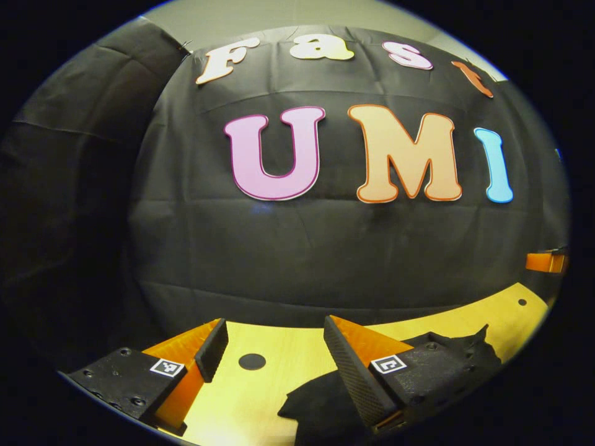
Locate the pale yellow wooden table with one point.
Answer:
[275, 396]

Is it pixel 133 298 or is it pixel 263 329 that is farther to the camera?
pixel 133 298

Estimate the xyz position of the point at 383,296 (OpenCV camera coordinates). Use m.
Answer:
(0.255, 0.235, 0.491)

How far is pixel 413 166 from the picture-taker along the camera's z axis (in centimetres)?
42.8

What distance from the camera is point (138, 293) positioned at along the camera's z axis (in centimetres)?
51.3

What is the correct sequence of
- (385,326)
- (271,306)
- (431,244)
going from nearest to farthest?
(385,326)
(431,244)
(271,306)

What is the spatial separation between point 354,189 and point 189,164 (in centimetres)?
52.1

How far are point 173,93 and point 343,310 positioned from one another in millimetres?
1134

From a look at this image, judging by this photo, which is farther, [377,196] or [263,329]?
[377,196]

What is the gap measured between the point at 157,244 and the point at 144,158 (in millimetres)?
380

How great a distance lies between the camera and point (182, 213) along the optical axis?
22.00 inches

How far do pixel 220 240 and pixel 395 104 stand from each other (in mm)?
689

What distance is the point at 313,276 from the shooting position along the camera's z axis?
51.7 cm

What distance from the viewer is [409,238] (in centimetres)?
46.3

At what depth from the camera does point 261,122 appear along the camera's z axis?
1.612 ft

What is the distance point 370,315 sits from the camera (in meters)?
0.50

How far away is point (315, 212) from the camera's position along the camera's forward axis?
49.8 cm

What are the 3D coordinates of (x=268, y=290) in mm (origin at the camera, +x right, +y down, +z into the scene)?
(-80, 222, 534)
